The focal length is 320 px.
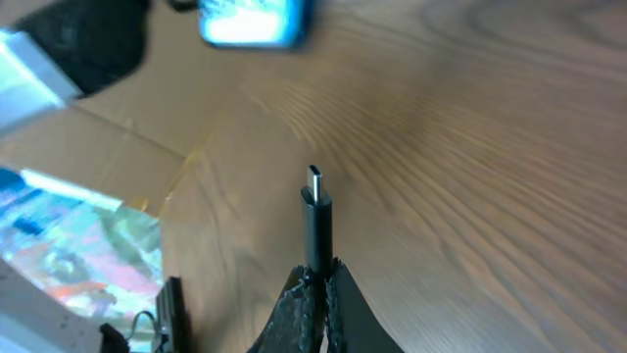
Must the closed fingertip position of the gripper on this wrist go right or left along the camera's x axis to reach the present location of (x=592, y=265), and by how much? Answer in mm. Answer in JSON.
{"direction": "right", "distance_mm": 185}

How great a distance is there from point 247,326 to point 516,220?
1.160 ft

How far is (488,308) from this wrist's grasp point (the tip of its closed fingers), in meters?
0.209

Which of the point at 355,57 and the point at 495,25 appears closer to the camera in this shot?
the point at 495,25

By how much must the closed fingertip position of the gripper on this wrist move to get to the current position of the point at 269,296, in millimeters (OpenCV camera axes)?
(-54, 128, 330)

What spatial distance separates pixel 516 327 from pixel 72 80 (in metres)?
0.349

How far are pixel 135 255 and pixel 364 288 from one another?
3.192ft

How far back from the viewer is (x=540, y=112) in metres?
0.271

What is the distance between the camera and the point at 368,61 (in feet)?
1.591

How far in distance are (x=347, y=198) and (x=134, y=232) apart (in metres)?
0.878

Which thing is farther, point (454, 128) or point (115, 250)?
point (115, 250)

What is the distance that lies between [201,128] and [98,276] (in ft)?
1.980

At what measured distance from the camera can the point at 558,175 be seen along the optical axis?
0.241 m

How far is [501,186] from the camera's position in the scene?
26.9 centimetres

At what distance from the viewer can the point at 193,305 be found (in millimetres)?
564

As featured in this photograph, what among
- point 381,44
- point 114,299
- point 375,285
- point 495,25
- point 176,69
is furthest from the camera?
point 114,299

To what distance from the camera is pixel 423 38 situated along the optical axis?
1.367ft

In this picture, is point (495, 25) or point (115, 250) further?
point (115, 250)

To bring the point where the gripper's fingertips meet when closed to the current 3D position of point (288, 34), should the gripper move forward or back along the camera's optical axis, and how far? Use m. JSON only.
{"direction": "back", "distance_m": 0.020}

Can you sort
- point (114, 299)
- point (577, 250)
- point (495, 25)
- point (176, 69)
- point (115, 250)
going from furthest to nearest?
point (114, 299) > point (115, 250) > point (176, 69) > point (495, 25) > point (577, 250)

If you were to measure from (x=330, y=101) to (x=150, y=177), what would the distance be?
2.198ft

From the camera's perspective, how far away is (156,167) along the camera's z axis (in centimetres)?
92.8

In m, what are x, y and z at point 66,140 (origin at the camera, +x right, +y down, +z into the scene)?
(-0.625, -0.088, 0.805)

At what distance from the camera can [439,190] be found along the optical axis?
310 millimetres

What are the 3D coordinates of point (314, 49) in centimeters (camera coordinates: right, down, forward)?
(0.9, -25.1, 63.6)

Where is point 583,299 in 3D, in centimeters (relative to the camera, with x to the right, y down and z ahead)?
(17.6, 8.0, 20.3)

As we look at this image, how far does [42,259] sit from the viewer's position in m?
0.933
